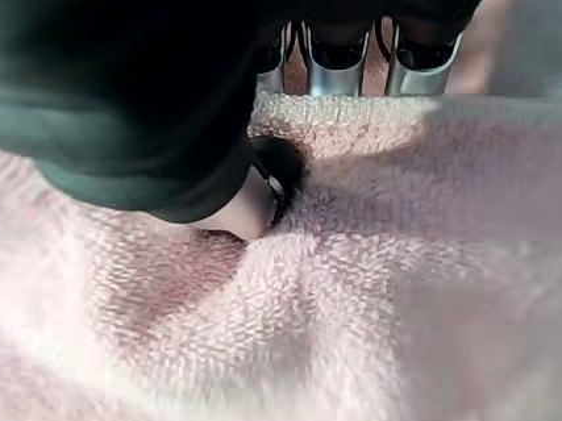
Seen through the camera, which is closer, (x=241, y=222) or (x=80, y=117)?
(x=80, y=117)

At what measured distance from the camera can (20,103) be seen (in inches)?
2.08

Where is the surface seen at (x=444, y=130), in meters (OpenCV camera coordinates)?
(0.042, -0.020, 0.107)

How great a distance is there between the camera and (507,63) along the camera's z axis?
0.481 feet

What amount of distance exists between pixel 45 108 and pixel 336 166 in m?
0.066

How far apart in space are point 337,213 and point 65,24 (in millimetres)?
69

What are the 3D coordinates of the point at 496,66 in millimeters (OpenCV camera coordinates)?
(75, -50, 147)

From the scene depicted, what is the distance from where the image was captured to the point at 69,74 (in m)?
0.050

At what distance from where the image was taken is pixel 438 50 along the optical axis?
102 millimetres

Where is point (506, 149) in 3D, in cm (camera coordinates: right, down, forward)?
(5.9, -1.6, 10.9)

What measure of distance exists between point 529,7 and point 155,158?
0.134 m

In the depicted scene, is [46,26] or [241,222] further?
[241,222]

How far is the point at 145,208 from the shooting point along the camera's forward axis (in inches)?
3.02

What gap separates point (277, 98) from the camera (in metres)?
0.104

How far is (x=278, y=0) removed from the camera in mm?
74

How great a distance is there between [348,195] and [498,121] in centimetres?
4.3

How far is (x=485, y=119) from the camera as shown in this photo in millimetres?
106

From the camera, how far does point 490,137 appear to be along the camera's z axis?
0.107m

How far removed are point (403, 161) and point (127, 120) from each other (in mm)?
75
